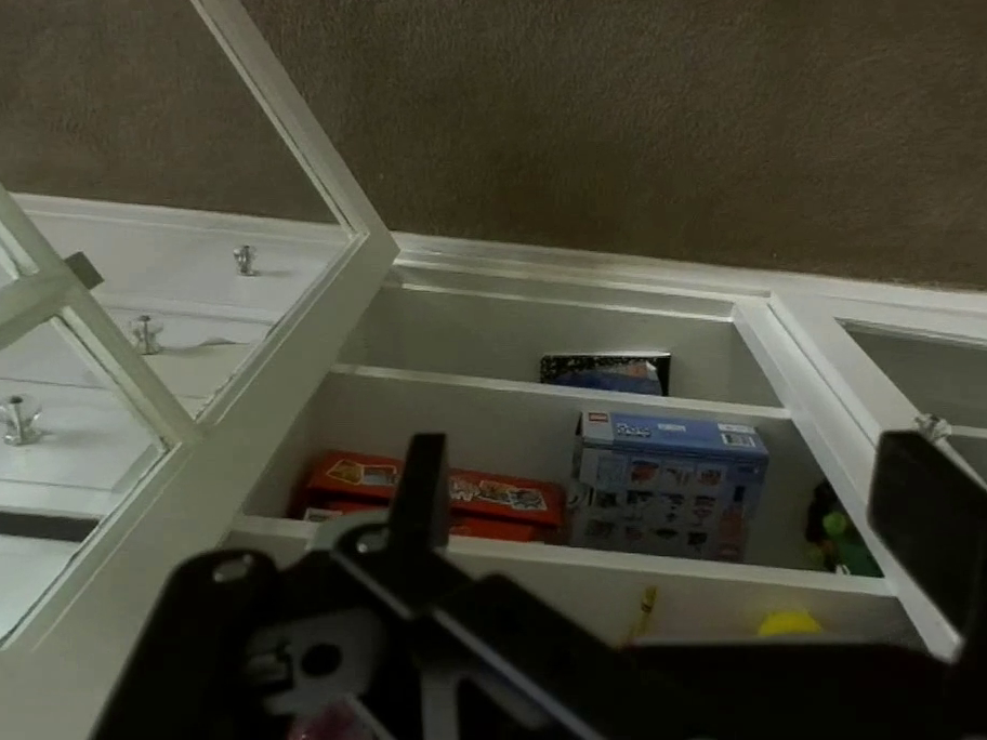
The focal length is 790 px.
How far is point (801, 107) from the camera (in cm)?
113.1
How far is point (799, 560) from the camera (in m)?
0.912
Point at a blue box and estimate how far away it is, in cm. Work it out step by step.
Position in the image: (666, 471)
Opposite edges: (575, 478), (758, 494)
Size in the image = sqrt((758 - 575)**2 + (494 - 478)**2) = 184 px
Real size ~ 19.7 cm
Depth = focal length * real size / size in the image = 790 * 19.7 / 184 = 84.6 cm
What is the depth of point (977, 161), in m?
1.152
